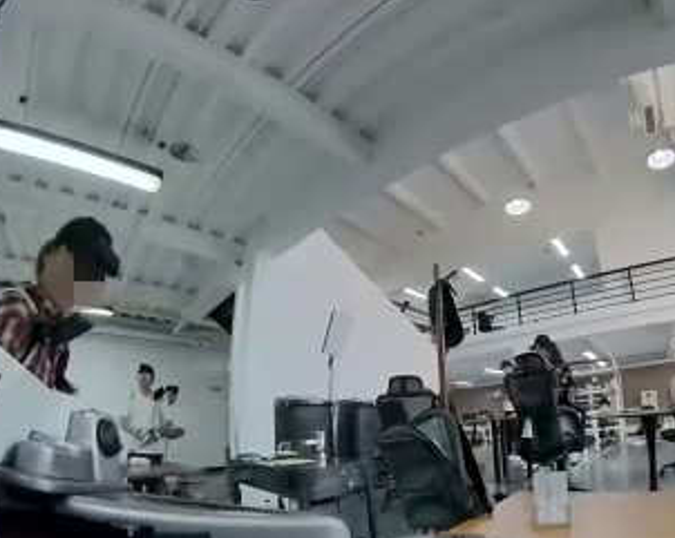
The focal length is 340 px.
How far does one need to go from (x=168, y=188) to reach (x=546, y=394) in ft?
11.239

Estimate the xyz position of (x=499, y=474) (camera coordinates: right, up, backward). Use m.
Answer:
(1.726, -2.277, -2.986)

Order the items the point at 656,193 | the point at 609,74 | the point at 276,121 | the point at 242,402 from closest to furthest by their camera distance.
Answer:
1. the point at 609,74
2. the point at 276,121
3. the point at 242,402
4. the point at 656,193

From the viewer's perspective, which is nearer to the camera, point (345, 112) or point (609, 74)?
point (609, 74)

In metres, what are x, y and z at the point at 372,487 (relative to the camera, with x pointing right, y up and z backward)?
(0.129, -1.214, -1.653)

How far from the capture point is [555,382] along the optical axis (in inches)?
74.89

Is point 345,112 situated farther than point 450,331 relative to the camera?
Yes

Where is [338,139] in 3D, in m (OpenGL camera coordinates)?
(-0.018, 0.815, -2.239)

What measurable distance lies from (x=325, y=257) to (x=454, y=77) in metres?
2.795

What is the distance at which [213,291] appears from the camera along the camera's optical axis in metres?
4.363

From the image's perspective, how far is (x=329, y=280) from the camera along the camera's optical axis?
4.277 meters

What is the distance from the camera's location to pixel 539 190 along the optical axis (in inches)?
223.06

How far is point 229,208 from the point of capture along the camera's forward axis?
10.738 feet

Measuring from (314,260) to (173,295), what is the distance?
2197 mm

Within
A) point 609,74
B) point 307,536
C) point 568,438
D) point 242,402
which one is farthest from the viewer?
point 242,402

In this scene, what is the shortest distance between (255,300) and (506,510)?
9.686ft

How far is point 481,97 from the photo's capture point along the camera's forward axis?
178.3 centimetres

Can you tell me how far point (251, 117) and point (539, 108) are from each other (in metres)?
1.742

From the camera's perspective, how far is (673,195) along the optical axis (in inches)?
158.33

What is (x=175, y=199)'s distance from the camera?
317.7cm

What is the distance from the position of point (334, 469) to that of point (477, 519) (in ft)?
3.252

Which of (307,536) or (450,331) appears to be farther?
(450,331)

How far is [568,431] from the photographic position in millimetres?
1743
